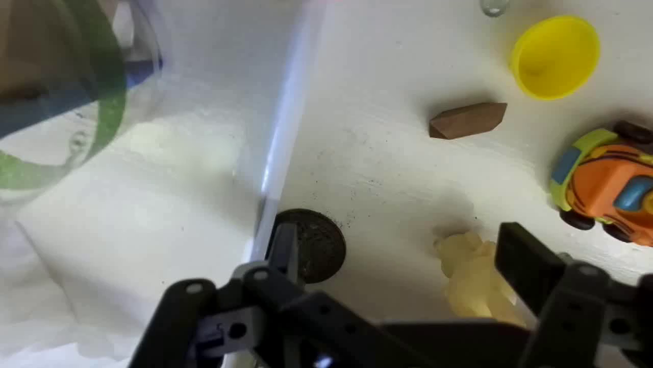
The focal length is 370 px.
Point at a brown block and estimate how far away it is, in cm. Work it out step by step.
Pixel: (468, 120)
Opposite edges: (465, 106), (471, 135)
Apparent size = sqrt((471 - 465)^2 + (135 - 106)^2) = 30 px
Physical size: about 2.6 cm
Depth = focal length * physical size / apparent size = 370 * 2.6 / 30 = 32.1 cm
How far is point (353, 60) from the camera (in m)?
0.326
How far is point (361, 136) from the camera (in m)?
0.355
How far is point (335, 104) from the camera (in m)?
0.344
